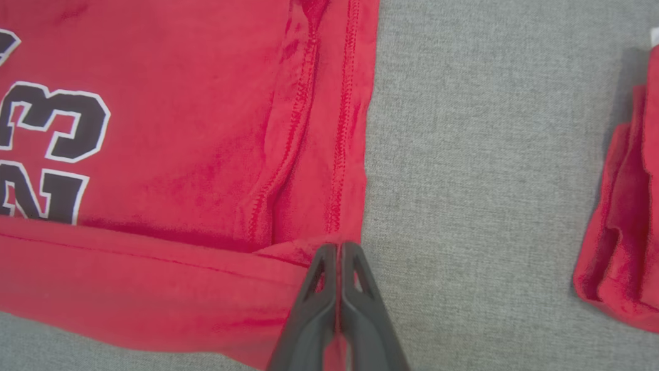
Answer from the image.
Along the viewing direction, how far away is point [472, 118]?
15.4 centimetres
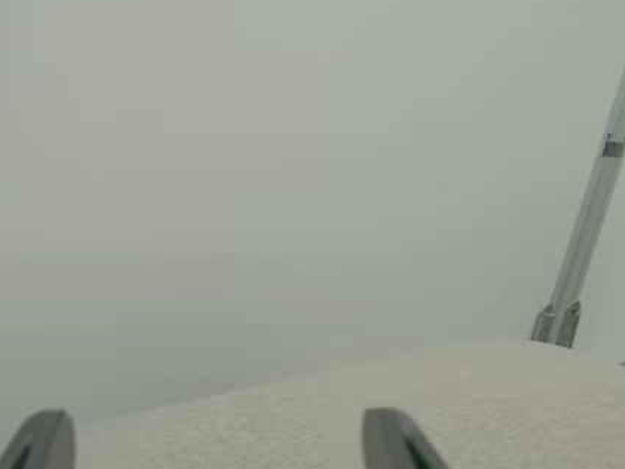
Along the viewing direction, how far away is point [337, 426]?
39.9 centimetres
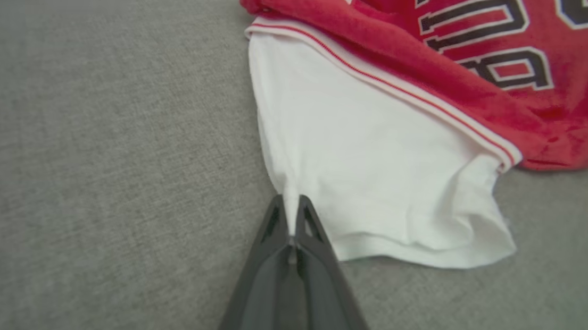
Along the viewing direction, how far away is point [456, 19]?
15.3 centimetres
